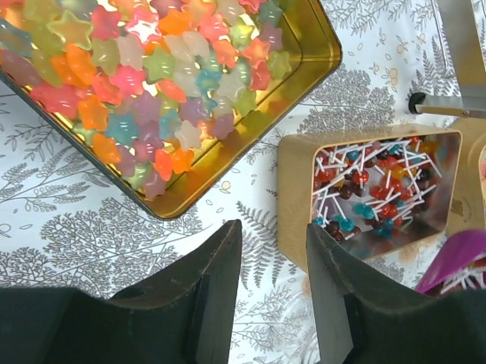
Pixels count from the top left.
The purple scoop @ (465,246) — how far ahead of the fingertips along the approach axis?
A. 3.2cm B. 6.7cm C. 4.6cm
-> B. 6.7cm
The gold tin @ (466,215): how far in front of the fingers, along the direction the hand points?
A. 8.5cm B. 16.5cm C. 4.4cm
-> B. 16.5cm
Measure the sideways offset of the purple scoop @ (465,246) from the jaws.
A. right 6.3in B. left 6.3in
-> A. right 6.3in
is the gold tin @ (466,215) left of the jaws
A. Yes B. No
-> B. No
